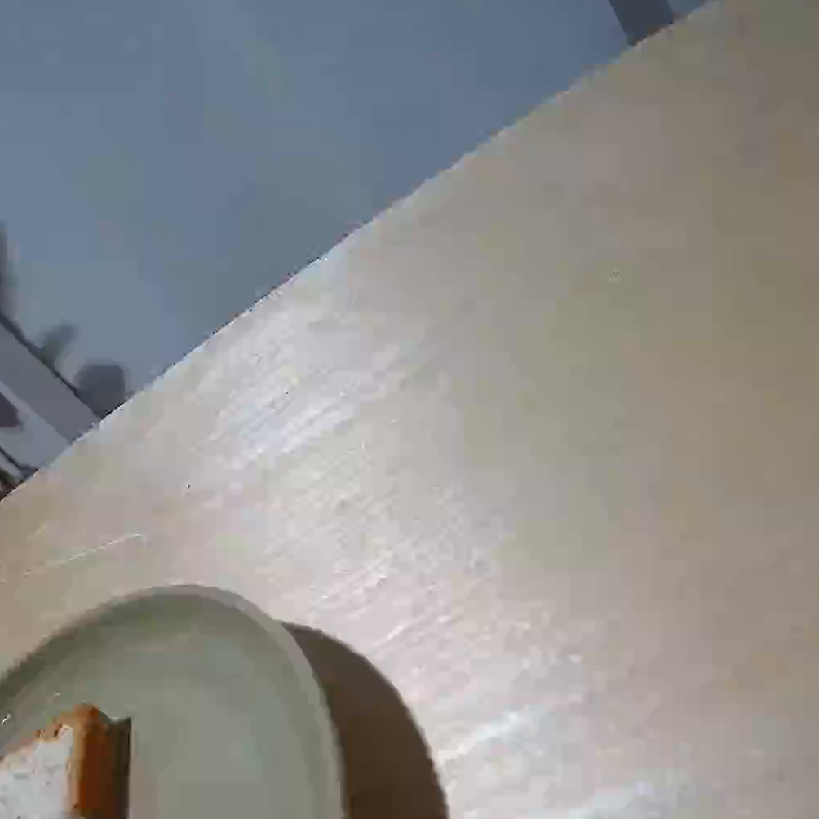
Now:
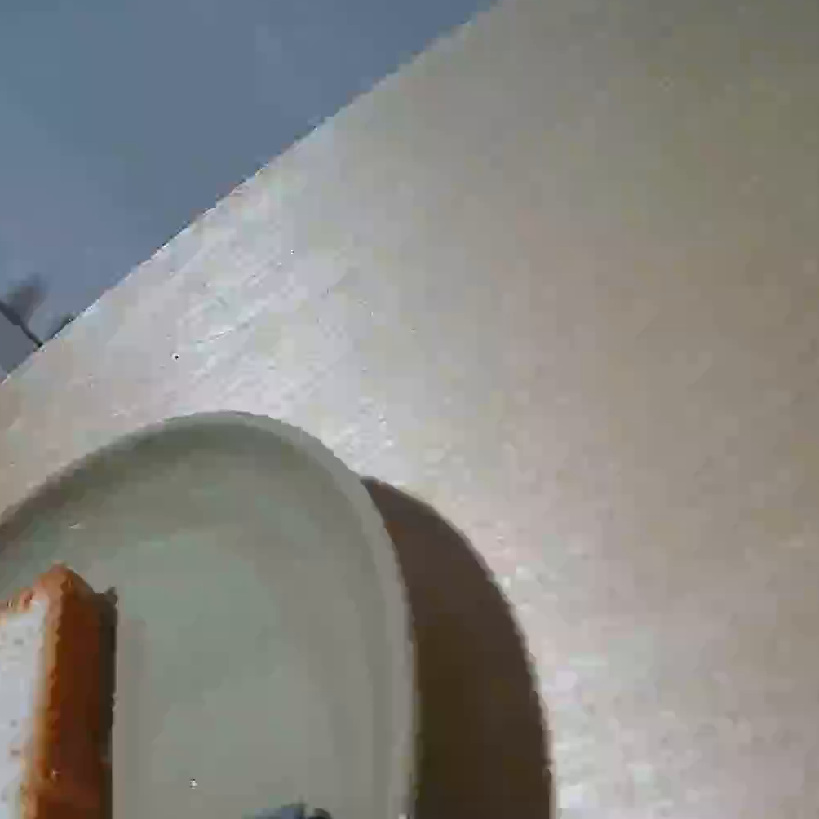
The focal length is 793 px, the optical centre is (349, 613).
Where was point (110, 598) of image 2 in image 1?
[126, 727]
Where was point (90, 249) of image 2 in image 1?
[119, 295]
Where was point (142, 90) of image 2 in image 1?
[170, 144]
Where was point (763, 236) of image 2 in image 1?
[673, 454]
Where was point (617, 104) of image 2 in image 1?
[574, 287]
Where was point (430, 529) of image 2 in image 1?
[385, 703]
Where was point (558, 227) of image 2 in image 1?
[511, 415]
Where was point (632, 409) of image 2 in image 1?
[549, 612]
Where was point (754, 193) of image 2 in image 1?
[672, 406]
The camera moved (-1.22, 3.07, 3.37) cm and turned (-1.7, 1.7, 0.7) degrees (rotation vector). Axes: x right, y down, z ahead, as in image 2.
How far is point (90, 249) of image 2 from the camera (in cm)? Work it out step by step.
In image 1: (119, 295)
Lens distortion: too large to triangulate
Depth ≈ 156.1 cm
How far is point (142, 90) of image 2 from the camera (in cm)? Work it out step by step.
In image 1: (170, 144)
Lens distortion: too large to triangulate
Depth ≈ 136.3 cm
